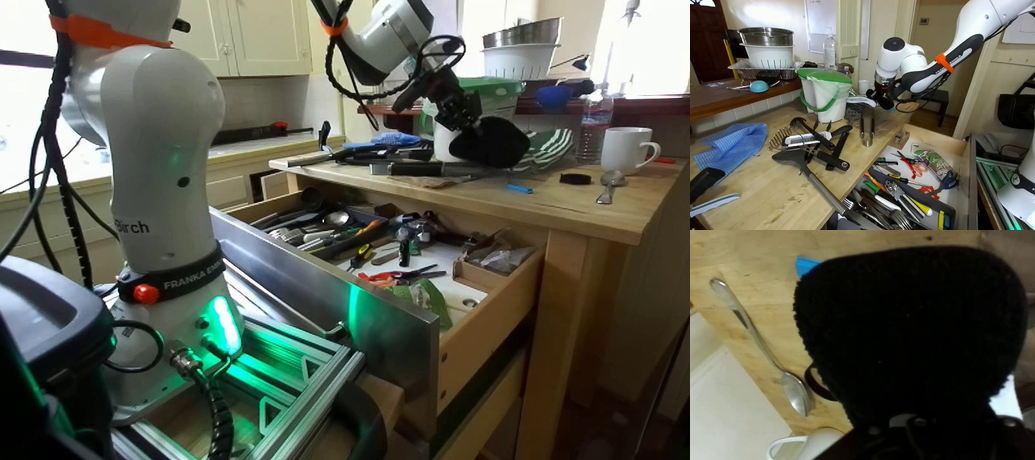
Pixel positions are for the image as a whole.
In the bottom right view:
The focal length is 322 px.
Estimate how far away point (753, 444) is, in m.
1.791
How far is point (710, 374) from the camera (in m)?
1.662
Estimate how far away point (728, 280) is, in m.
0.329
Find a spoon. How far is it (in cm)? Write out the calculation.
Pixel: (757, 339)
Edges: (718, 278), (809, 411)
Size in the image = sqrt((809 - 718)^2 + (411 - 278)^2) = 161 px
Physical size: about 19.1 cm
Depth = focal length * physical size / size in the image = 322 * 19.1 / 161 = 38.2 cm
